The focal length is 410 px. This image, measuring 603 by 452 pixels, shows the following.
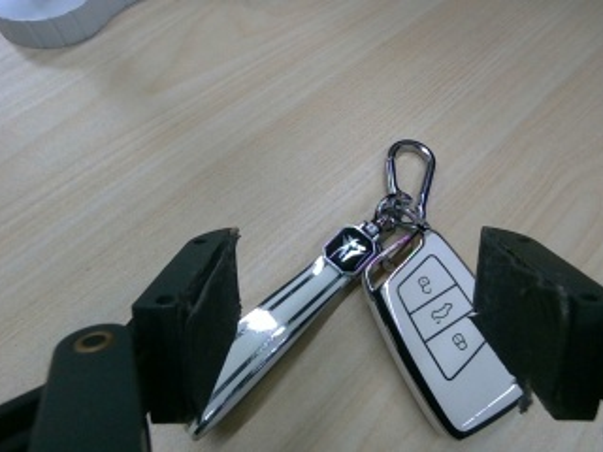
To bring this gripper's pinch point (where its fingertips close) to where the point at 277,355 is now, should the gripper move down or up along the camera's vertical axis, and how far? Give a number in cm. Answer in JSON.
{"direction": "down", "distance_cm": 3.5}

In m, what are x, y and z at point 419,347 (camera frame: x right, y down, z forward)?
(0.039, 0.041, 0.134)

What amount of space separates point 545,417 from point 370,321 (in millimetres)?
69

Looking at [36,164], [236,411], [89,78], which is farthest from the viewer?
[89,78]

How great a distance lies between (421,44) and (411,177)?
0.09 m

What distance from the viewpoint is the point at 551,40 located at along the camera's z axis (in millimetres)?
218

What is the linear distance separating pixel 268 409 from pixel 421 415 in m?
0.05

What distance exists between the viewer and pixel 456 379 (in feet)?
0.42

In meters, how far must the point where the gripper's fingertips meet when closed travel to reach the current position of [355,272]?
0.04

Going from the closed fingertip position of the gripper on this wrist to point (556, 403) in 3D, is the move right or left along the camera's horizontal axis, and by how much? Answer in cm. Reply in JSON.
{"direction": "right", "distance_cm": 2.8}

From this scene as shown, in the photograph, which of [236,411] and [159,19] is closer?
[236,411]

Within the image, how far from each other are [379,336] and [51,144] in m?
0.16

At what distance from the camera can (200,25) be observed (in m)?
0.22

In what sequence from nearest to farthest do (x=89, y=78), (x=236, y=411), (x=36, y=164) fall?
(x=236, y=411)
(x=36, y=164)
(x=89, y=78)

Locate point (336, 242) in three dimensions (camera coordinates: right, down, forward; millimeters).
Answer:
(13, 6, 154)

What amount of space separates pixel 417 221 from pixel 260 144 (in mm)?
80

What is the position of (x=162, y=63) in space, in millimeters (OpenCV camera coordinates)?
(-69, -82, 208)

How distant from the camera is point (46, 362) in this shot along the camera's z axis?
148 mm

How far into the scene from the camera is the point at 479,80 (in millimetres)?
205

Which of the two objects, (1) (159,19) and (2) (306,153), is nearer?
(2) (306,153)

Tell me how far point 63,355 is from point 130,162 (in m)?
0.13

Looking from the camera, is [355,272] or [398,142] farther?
[398,142]

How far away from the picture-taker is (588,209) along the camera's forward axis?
0.567 ft

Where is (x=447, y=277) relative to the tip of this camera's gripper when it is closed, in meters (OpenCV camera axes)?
(0.035, 0.011, 0.029)

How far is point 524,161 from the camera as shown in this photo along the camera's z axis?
184 mm

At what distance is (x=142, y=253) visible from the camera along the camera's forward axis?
0.17 meters

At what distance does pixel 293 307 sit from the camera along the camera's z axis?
5.54 inches
